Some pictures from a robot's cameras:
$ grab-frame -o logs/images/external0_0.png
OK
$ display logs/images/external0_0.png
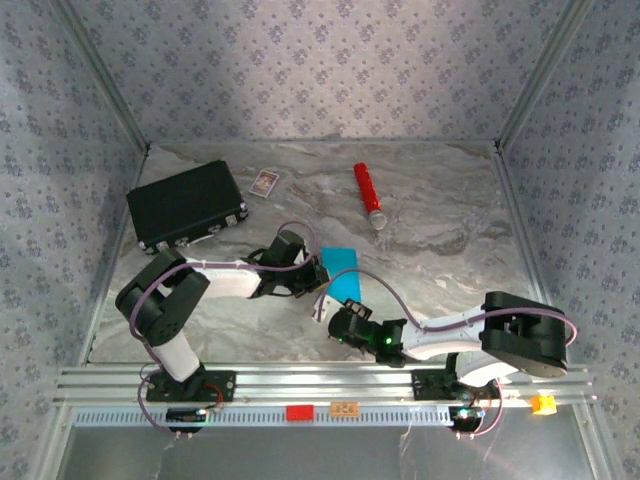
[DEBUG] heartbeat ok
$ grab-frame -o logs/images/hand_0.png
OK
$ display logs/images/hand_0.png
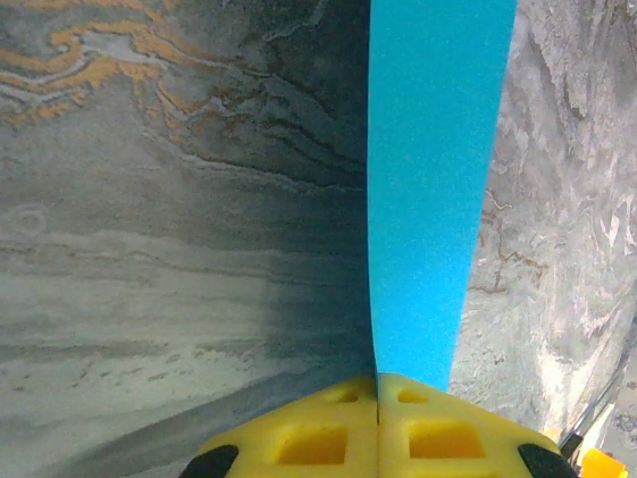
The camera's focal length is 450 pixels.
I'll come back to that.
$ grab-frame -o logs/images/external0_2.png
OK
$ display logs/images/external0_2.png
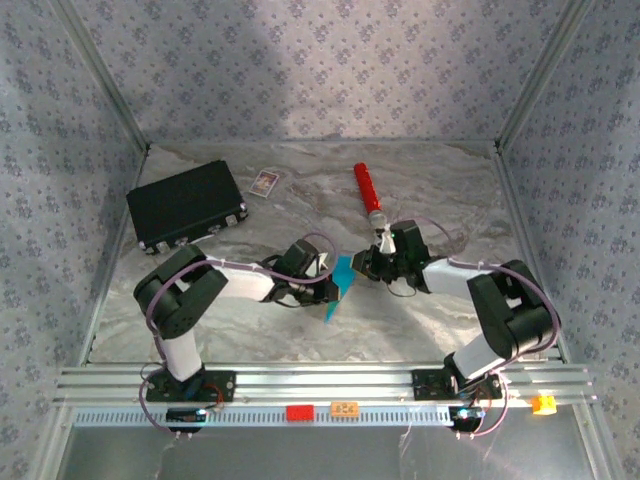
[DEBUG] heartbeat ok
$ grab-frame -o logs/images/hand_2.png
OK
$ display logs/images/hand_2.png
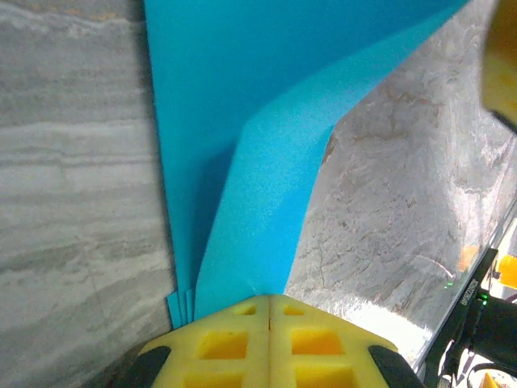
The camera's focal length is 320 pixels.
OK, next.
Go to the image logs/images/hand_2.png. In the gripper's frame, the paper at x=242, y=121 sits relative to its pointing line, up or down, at 56 mm up.
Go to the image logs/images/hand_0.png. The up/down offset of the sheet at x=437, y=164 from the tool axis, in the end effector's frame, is 35 mm up.
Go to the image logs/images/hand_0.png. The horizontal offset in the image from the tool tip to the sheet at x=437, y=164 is 17 mm right.
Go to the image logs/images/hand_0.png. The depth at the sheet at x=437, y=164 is 125 mm.
